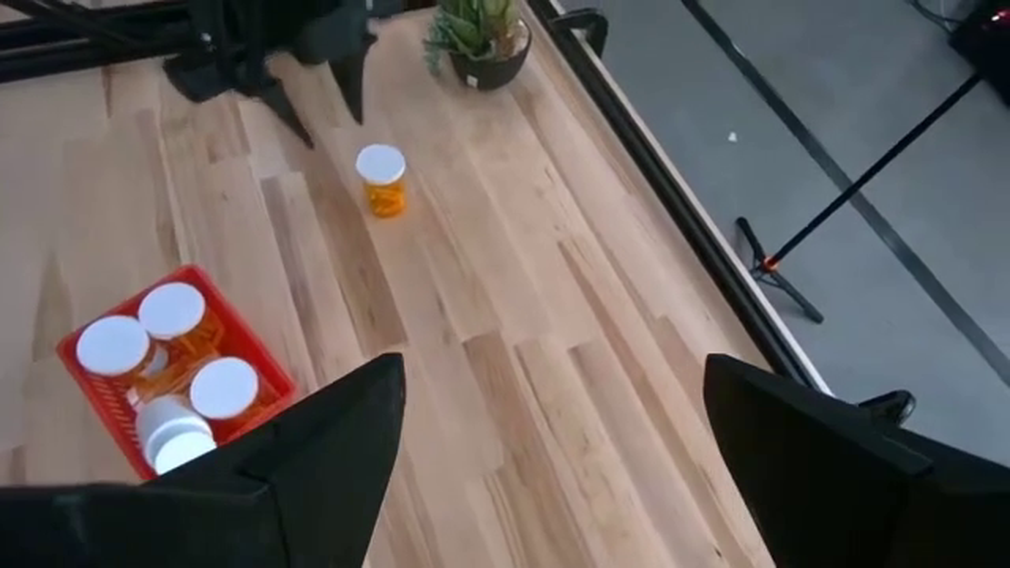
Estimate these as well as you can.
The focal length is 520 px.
the spot where the basket at (x=103, y=388) is: what camera-relative move (left/right, up/down, forward/back) gets the white cap at (x=174, y=306) there? Measure in mm. A rough figure will do.
Left: 61mm, down: 61mm and forward: 12mm
Is the width of the white cap at (x=174, y=306) shorter than 100mm?
Yep
